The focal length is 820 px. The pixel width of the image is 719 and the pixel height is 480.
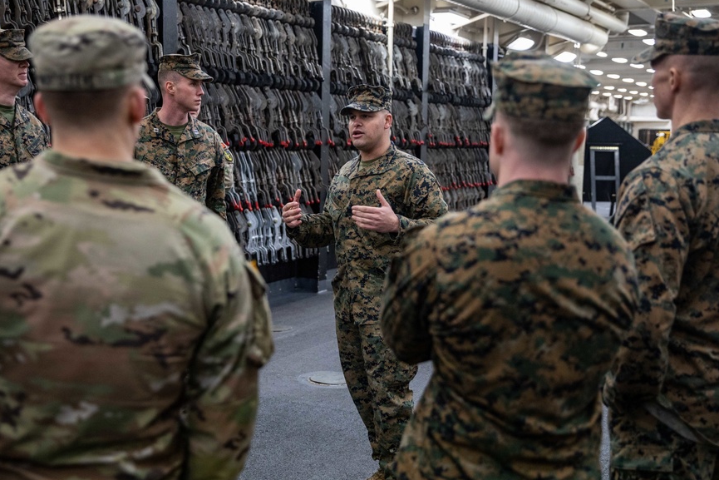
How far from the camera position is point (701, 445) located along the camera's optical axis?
2410 mm

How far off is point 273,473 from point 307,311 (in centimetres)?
396

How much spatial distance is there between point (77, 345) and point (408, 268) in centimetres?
76

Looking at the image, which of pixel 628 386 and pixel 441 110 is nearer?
pixel 628 386

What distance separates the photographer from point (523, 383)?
181 cm

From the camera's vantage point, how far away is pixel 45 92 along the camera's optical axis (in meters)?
1.50

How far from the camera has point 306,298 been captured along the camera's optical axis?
8.65 meters

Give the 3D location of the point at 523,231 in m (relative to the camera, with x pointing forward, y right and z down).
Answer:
(1.80, 0.36, -0.02)

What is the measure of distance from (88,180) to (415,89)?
30.9ft

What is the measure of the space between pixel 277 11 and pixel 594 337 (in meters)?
6.79

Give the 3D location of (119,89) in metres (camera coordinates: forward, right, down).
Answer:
(1.51, -0.45, -0.28)

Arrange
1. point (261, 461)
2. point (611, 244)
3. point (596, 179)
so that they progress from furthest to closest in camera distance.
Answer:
point (596, 179) > point (261, 461) > point (611, 244)

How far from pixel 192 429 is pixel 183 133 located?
329cm

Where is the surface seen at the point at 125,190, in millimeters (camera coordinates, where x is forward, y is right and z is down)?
(1525, -438, -93)

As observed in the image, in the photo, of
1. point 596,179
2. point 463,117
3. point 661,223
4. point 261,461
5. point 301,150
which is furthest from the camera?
point 596,179

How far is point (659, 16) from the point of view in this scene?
2.66 metres

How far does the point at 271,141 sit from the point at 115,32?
6.52 m

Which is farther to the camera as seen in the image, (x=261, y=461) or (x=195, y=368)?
(x=261, y=461)

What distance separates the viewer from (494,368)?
181 centimetres

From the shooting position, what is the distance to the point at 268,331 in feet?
5.55

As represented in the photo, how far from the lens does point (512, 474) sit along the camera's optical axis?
185 cm

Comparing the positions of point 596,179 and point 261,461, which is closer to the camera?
point 261,461

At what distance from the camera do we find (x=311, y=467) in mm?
4150
